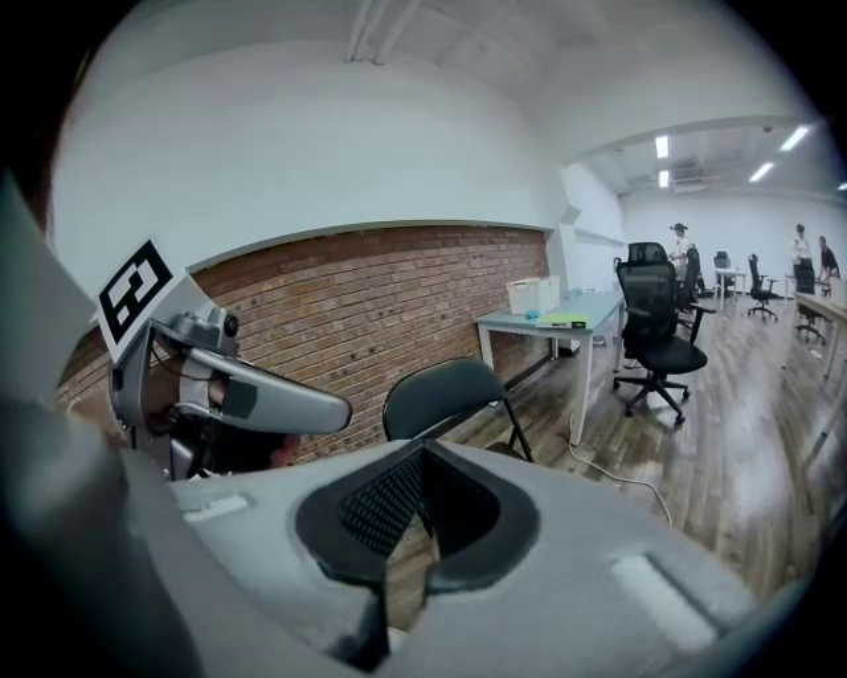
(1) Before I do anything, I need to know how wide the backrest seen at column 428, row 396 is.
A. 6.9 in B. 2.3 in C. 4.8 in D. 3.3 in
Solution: A. 6.9 in
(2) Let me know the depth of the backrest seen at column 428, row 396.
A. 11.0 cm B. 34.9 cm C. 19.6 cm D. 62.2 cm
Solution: D. 62.2 cm
